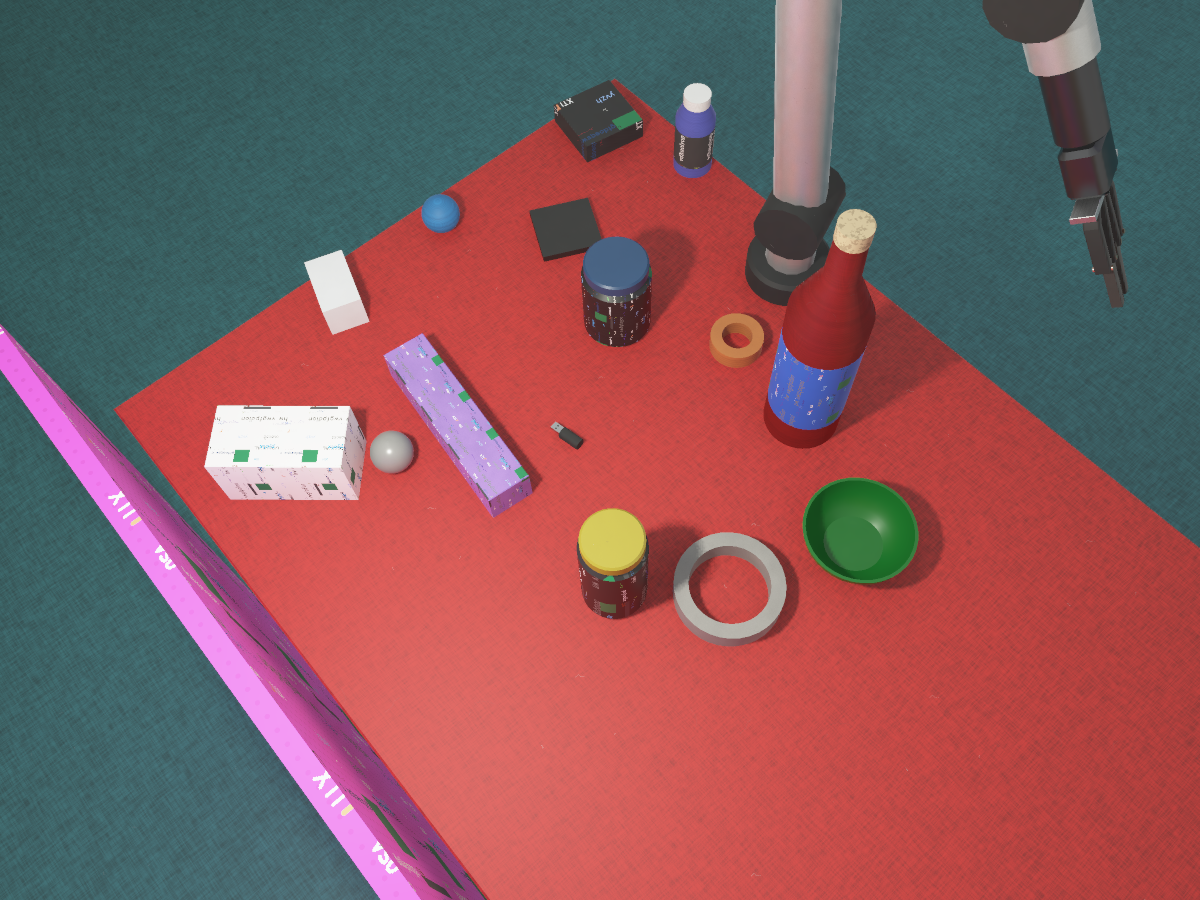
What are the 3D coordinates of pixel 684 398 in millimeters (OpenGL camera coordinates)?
(87, 53, -1091)

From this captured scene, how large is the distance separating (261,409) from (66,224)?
1267 millimetres

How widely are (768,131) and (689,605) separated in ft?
4.475

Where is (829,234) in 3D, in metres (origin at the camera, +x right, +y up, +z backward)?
(0.423, 0.397, -1.944)

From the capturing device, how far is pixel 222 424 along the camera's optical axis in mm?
1005

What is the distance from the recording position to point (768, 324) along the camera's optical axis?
3.708 feet

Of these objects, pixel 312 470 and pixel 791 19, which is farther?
pixel 312 470

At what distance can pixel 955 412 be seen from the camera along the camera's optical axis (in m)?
1.075

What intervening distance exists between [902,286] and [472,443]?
3.689 ft

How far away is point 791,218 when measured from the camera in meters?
1.024

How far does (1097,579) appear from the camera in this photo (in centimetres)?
98.9

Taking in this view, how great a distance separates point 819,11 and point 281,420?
0.599 m

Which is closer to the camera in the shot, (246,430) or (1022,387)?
(246,430)

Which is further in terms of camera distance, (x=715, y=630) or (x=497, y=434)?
(x=497, y=434)

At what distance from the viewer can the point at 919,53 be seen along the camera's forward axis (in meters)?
2.151

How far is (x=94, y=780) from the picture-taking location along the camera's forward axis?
1.524m

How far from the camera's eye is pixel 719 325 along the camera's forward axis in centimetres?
110.8
